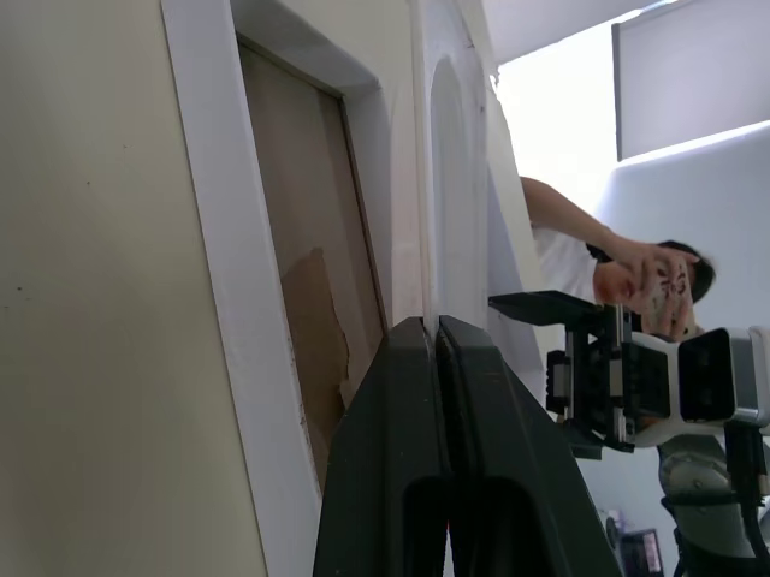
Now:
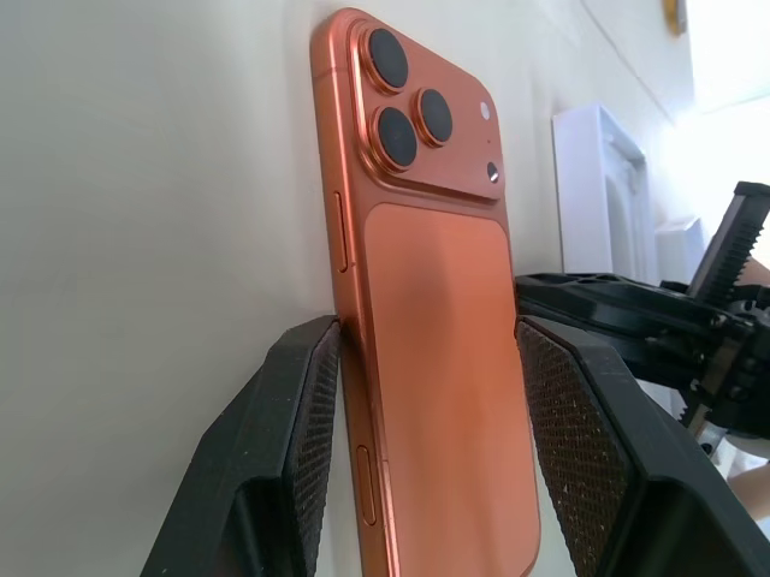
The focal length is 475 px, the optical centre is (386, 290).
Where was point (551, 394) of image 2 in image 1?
on the gripper
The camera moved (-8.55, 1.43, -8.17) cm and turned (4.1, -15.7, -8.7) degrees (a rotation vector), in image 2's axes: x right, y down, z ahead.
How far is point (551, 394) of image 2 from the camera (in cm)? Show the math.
In image 1: it moves with the camera, so can't triangulate
Depth ≈ 8.3 cm
